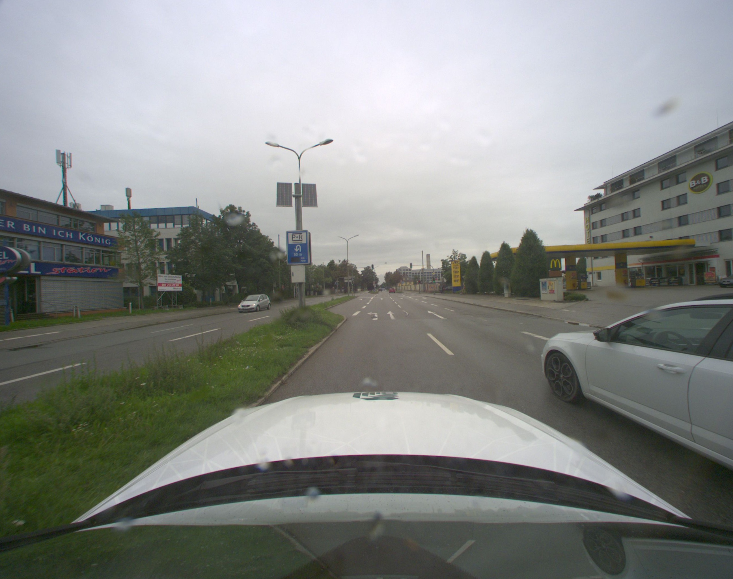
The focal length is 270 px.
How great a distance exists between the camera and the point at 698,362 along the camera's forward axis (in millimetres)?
2153

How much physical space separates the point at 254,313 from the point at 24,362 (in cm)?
1519

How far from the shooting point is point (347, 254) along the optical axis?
4660 cm

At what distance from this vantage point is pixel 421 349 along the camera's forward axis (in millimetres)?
6886

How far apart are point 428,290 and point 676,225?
44098mm

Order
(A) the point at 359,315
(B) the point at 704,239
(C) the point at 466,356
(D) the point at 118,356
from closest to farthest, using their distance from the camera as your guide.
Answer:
(C) the point at 466,356, (D) the point at 118,356, (A) the point at 359,315, (B) the point at 704,239

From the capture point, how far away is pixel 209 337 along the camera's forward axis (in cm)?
1039

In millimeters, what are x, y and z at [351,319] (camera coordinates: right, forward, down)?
(-1021, 13920, 1580)

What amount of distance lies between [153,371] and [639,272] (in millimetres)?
48545

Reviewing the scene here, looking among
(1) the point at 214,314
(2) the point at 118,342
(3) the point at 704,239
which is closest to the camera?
(2) the point at 118,342

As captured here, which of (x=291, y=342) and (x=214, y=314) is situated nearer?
(x=291, y=342)

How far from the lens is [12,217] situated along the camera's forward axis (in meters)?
20.7

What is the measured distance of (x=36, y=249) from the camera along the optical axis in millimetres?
22468

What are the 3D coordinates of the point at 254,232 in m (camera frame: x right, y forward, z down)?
(-18.17, 42.62, -8.49)

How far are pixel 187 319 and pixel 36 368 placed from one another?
14.4 meters

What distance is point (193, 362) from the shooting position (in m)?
4.00

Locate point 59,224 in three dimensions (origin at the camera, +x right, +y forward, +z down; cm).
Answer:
(-2929, 2573, -590)

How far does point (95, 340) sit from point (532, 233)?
30.7m

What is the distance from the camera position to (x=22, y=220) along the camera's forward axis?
69.8 feet

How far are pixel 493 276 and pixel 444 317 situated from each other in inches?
938

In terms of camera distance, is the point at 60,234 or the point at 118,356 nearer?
the point at 118,356

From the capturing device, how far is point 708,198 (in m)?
32.7

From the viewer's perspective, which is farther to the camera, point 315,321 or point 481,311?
point 481,311
